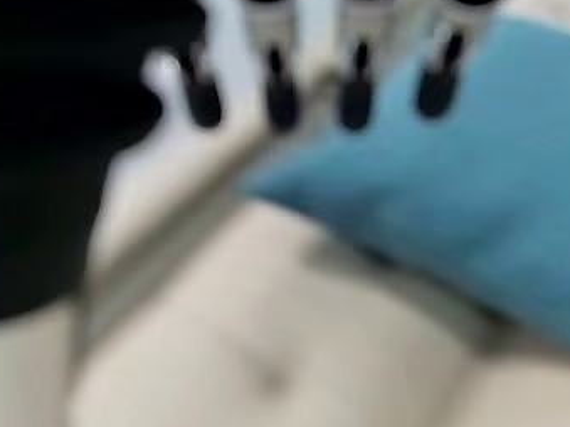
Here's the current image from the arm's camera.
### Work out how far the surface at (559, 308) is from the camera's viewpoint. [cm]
41.5 cm

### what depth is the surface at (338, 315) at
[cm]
55.3 cm

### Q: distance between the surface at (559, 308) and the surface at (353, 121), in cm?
33.8 cm

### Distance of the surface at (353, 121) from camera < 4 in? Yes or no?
No

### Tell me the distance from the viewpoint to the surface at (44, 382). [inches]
7.0 in

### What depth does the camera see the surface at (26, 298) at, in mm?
144 mm

